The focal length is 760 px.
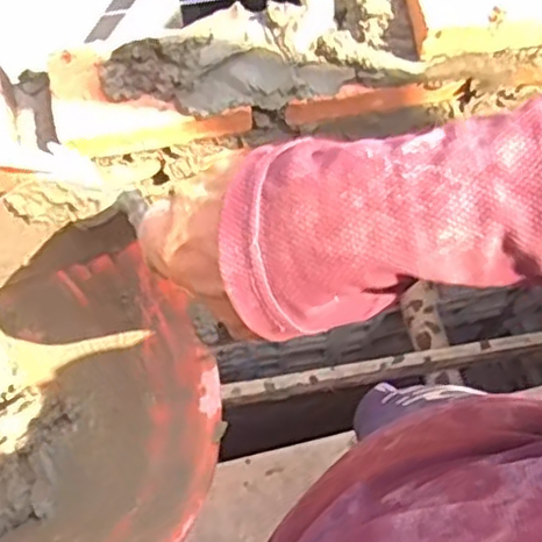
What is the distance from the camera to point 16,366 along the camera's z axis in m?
0.55

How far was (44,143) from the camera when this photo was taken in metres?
0.79

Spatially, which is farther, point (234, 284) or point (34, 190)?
point (34, 190)

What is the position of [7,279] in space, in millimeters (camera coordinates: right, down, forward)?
(-171, 7, 500)

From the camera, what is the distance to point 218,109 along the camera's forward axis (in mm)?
755

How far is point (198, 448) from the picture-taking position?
0.48 metres

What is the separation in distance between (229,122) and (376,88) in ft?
0.49

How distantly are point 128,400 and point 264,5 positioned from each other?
0.43 meters

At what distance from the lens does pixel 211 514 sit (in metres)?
1.26

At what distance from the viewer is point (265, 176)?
1.057 ft

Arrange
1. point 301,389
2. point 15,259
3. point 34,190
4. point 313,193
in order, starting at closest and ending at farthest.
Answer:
point 313,193 < point 34,190 < point 15,259 < point 301,389

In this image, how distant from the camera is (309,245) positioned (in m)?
0.30

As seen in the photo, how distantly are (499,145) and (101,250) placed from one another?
0.28m

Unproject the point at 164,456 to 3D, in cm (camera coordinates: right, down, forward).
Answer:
(-6.9, 12.1, 48.5)

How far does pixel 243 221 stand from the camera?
12.57 inches

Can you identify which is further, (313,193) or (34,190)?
(34,190)

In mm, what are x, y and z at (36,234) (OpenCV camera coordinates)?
(-137, -20, 454)

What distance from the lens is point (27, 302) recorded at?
0.52 meters

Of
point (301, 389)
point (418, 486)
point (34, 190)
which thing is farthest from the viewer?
point (301, 389)

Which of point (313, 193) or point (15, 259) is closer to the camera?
point (313, 193)

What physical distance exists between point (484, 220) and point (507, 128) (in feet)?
0.12

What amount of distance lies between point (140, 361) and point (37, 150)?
35.7cm

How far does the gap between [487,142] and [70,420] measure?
35.9 centimetres
